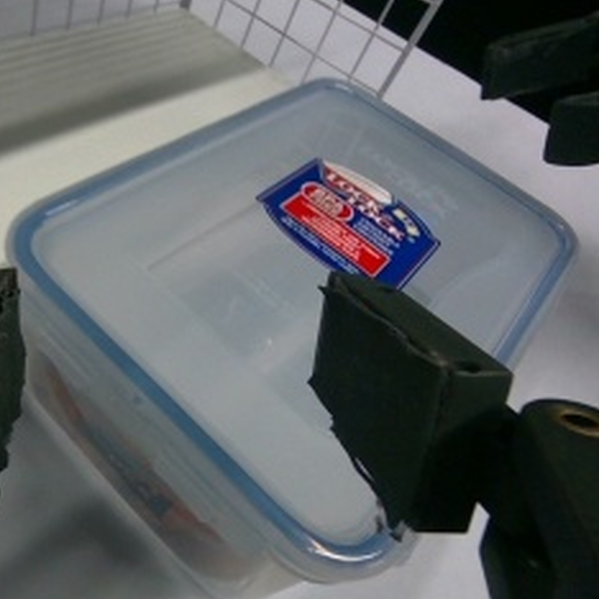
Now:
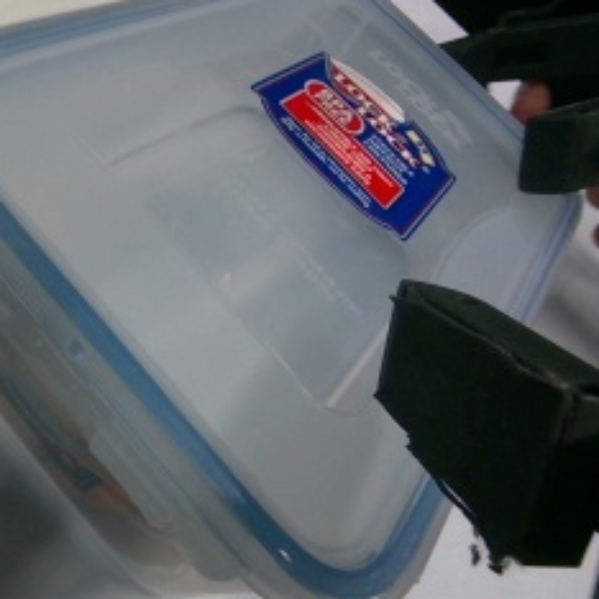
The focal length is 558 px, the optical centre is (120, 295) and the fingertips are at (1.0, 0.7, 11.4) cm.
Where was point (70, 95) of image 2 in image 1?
[120, 226]
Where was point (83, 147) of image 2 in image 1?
[131, 261]
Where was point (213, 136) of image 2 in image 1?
[224, 240]
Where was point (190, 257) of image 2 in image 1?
[214, 331]
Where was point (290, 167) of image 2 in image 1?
[290, 255]
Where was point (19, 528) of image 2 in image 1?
[107, 546]
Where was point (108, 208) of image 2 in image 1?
[151, 302]
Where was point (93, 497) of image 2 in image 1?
[167, 521]
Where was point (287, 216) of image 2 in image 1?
[289, 293]
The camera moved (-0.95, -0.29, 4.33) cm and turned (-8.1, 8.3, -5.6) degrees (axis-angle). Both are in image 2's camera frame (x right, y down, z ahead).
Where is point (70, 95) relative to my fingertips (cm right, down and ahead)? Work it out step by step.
Same point in image 1: (120, 226)
Lens distortion: small
Corrected for the turn = (120, 226) rotated by (8.1, -8.3, 5.6) degrees = (48, 139)
Shift in y = 139 - 95 = 44 px
Pixels from centre = 139 - 295 = -156 px
Depth = (focal length * move down - pixels from centre * move ahead) / shift = (558 * (-0.29) - (-156) * 4.33) / 44 = (-161.82 - (-675.48)) / 44 = 513.66 / 44 = 11.7 cm
Right of the camera = (x - centre x) * depth / focal length = (70 - 120) * 11.7 / 558 = -1.0 cm
Down from the camera = (y - centre y) * depth / focal length = (95 - 295) * 11.7 / 558 = -4.2 cm
Offset = (right, down, depth) - fingertips = (-1.0, -4.2, 11.7) - (1.0, 0.7, 11.4) = (-2.0, -4.9, 0.3) cm
If I closed now, would that point be between the fingertips? no
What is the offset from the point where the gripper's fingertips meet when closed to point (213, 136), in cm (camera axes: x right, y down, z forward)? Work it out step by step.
Same point in image 1: (224, 240)
Lens distortion: small
Corrected for the turn = (224, 240) rotated by (8.1, -8.3, 5.6) degrees = (152, 167)
Shift in x = 152 - 213 = -61 px
Pixels from centre = 152 - 120 = 32 px
Depth = (focal length * move right - pixels from centre * move ahead) / shift = (558 * (-0.95) - 32 * 4.33) / (-61) = (-530.1 - 138.56) / (-61) = -668.66 / (-61) = 11.0 cm
Right of the camera = (x - centre x) * depth / focal length = (213 - 120) * 11.0 / 558 = 1.8 cm
Down from the camera = (y - centre y) * depth / focal length = (136 - 295) * 11.0 / 558 = -3.1 cm
Offset = (right, down, depth) - fingertips = (1.8, -3.1, 11.0) - (1.0, 0.7, 11.4) = (0.8, -3.8, -0.4) cm
If I closed now, would that point be between the fingertips? no
